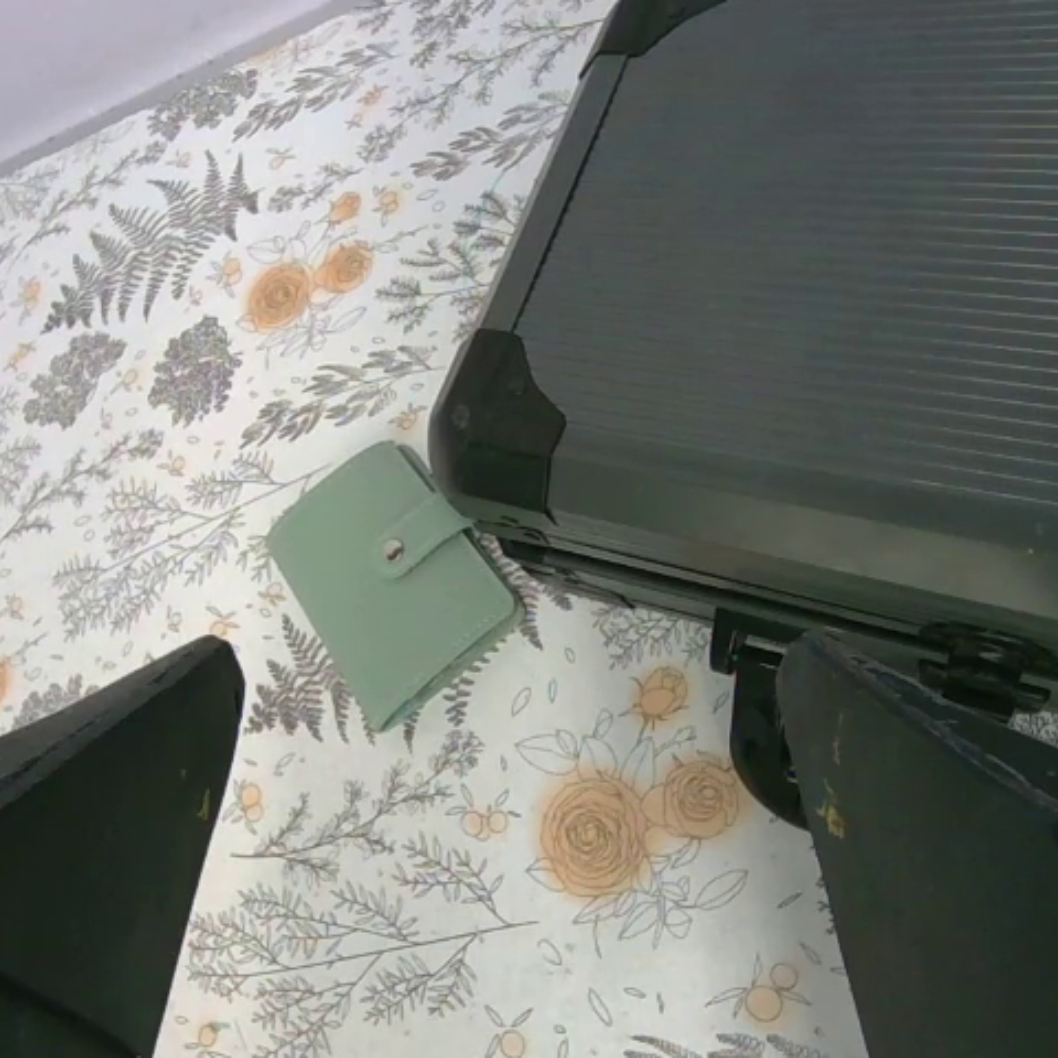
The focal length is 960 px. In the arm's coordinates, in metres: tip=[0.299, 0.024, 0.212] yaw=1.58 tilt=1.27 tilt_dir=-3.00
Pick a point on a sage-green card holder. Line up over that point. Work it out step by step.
Sage-green card holder: pixel (397, 585)
Spot straight below the gripper: (744, 785)
Error right in the picture: about -0.131 m
Error up in the picture: about 0.085 m
Picture right, in the arm's axes = (cos(yaw), sin(yaw)) = (cos(1.58), sin(1.58)) = (-0.009, 1.000)
Picture up, in the arm's axes = (-sin(yaw), cos(yaw)) = (-1.000, -0.009)
Move = error right * picture right + error up * picture up = -0.131 * (-0.009, 1.000) + 0.085 * (-1.000, -0.009) = (-0.084, -0.132) m
New position = tip + move = (0.299, 0.024) + (-0.084, -0.132) = (0.215, -0.108) m
Distance to move = sqrt((-0.084)^2 + (-0.132)^2) = 0.156 m
Lined up to begin with (within 0.02 m)? 0.156 >= 0.02, so no
